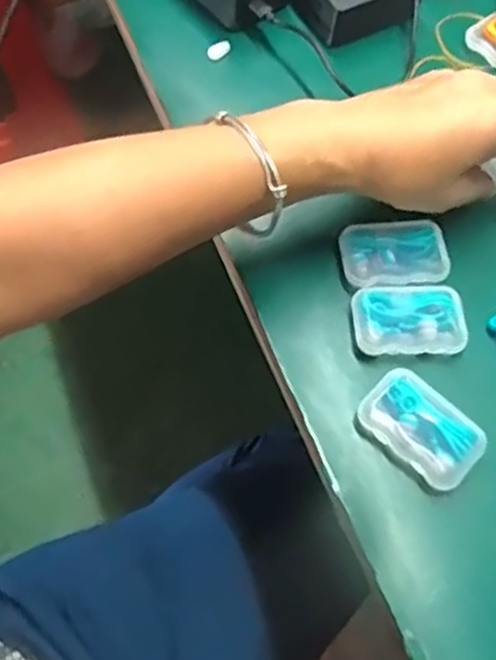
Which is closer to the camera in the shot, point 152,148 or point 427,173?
point 152,148

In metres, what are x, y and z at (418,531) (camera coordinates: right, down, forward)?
(0.077, 0.091, 0.341)

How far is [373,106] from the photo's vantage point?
342mm

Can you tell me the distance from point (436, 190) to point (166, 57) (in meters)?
0.205

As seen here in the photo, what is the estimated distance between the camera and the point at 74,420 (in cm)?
111.6

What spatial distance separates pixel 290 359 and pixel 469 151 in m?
0.134

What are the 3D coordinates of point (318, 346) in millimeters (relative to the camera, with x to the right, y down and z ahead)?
(36, 8, 376)

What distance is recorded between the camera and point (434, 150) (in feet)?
1.107

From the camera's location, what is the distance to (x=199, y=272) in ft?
3.621

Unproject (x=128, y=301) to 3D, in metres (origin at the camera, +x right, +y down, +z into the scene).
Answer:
(-0.187, -0.044, 1.106)

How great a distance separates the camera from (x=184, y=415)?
1.120 meters

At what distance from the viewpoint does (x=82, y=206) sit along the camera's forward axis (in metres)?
0.288

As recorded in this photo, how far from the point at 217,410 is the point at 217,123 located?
0.823 m

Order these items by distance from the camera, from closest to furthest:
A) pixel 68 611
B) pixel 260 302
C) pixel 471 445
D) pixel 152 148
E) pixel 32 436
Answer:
pixel 152 148
pixel 471 445
pixel 260 302
pixel 68 611
pixel 32 436

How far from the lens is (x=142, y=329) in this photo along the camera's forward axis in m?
1.118

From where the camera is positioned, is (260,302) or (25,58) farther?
(25,58)

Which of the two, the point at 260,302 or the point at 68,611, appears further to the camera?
the point at 68,611

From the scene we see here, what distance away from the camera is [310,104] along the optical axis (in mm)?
339

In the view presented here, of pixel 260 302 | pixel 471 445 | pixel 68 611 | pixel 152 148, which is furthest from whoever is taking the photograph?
pixel 68 611

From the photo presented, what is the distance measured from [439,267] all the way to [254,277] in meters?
0.097

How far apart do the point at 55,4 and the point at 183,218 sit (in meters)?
0.838

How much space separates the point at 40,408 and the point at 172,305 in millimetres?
259

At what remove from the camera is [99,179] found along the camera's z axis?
0.974ft
